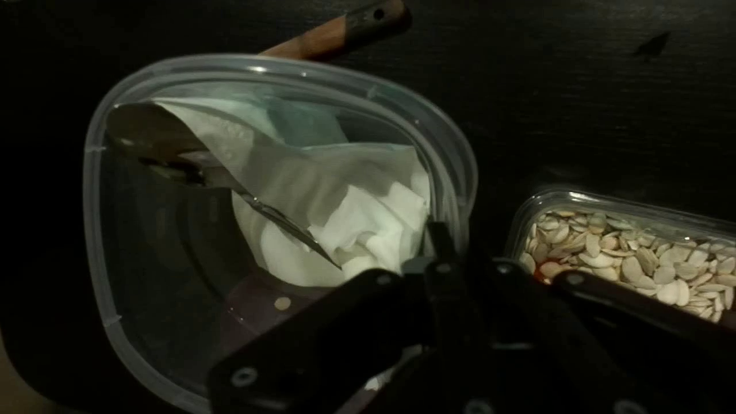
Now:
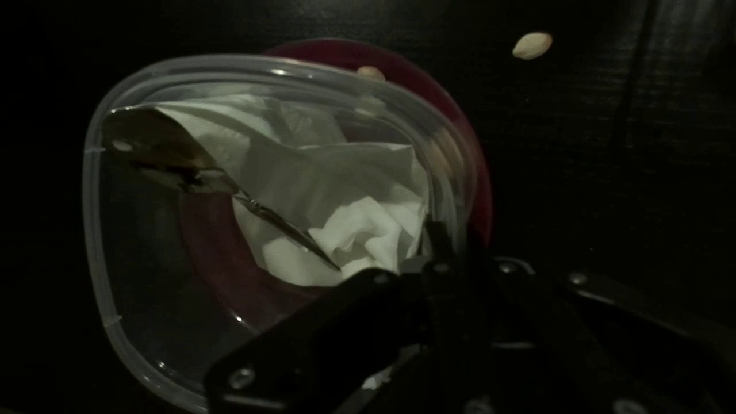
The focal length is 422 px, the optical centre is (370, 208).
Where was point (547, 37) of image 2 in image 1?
hidden
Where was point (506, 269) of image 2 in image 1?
on the gripper
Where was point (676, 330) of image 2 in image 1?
on the gripper
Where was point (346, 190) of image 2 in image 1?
moved
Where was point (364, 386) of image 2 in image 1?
on the gripper
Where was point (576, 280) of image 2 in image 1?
on the gripper
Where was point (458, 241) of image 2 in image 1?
on the gripper
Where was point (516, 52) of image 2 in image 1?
hidden
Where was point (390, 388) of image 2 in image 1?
on the gripper
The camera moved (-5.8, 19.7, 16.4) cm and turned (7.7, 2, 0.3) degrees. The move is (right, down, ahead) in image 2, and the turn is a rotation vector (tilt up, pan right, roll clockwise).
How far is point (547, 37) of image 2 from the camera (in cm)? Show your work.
Same point in image 1: hidden, so can't triangulate
Depth ≈ 21.9 cm
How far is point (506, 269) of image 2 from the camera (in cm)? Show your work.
Same point in image 1: it moves with the camera, so can't triangulate
Depth ≈ 12.8 cm
